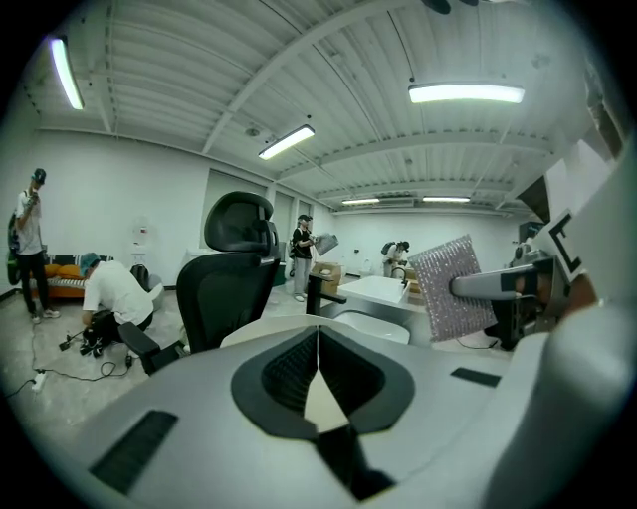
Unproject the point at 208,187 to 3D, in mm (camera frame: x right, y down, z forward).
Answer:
(-2353, -1421, 2665)

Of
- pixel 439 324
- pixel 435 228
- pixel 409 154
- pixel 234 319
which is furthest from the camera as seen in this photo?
pixel 435 228

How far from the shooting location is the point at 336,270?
342.0 cm

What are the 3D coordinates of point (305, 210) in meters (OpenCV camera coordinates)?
(-0.426, -1.452, 4.945)

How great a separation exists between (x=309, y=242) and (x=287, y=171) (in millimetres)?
2152

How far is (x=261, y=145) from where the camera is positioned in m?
2.435

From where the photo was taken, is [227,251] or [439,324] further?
[227,251]

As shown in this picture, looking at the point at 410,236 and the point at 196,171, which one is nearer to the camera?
the point at 196,171

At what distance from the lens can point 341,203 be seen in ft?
16.248

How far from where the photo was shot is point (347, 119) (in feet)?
5.650

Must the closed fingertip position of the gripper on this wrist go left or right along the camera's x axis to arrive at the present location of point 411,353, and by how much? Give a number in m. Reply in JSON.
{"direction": "right", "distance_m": 0.034}

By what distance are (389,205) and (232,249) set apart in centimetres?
494.7

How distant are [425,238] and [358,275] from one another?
8.189ft

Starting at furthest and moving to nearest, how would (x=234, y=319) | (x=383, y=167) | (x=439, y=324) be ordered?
(x=383, y=167), (x=234, y=319), (x=439, y=324)

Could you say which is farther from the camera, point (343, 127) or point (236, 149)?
point (236, 149)

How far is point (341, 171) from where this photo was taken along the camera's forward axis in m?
3.333

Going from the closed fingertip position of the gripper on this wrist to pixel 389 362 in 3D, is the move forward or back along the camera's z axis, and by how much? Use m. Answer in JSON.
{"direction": "back", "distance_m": 0.057}

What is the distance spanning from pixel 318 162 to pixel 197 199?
8.578ft

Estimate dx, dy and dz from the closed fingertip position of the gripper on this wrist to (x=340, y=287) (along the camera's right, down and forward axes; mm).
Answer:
(285, 388, 1744)

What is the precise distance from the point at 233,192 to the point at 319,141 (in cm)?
267.7

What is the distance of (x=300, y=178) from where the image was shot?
3865mm

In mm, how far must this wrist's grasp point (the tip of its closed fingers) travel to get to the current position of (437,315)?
152

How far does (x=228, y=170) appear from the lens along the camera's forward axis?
113.23 inches

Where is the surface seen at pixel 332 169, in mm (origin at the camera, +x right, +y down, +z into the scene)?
(363, -1996, 3290)

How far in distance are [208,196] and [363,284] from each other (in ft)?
11.482

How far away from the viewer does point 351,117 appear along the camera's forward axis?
1.672 m

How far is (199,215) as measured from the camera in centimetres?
254.4
